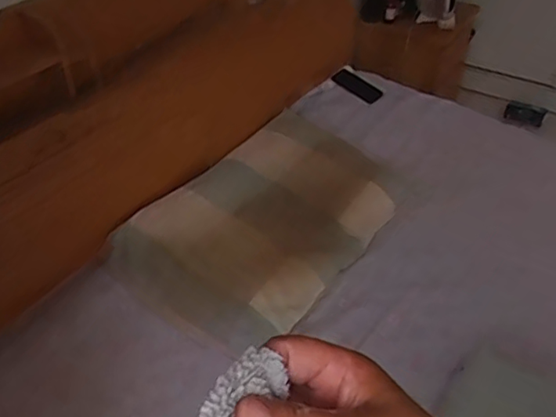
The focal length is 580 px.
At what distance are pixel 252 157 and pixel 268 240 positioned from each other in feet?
1.019

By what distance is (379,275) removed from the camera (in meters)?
1.200

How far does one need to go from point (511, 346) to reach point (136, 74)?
89.8 cm

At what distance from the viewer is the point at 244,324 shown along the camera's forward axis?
1.086 m

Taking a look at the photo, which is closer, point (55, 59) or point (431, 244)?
point (55, 59)

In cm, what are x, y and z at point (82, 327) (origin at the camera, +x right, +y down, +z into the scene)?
(-34.8, 21.1, 102.7)

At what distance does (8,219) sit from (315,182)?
2.243 feet

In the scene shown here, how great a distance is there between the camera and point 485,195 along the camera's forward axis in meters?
1.598

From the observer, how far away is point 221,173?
1250 millimetres

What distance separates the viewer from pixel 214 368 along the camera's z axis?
104.7 cm

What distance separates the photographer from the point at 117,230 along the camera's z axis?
1152mm

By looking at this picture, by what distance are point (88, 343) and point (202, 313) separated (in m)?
0.211

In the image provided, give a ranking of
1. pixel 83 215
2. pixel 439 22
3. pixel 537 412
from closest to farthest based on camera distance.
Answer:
1. pixel 537 412
2. pixel 83 215
3. pixel 439 22

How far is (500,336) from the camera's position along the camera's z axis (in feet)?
3.644

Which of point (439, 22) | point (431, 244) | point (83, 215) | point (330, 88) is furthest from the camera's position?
point (439, 22)

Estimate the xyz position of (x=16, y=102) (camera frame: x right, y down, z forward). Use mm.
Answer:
(-452, -183, 996)

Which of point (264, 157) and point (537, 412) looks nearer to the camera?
point (537, 412)

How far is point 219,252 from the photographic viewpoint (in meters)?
1.146

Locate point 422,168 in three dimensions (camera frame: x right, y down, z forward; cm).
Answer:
(40.7, -11.4, 162.6)

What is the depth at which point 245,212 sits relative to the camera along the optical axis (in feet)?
3.888

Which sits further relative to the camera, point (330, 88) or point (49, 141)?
point (330, 88)

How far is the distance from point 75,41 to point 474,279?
0.896 m

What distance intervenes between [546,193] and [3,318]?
137.4 cm
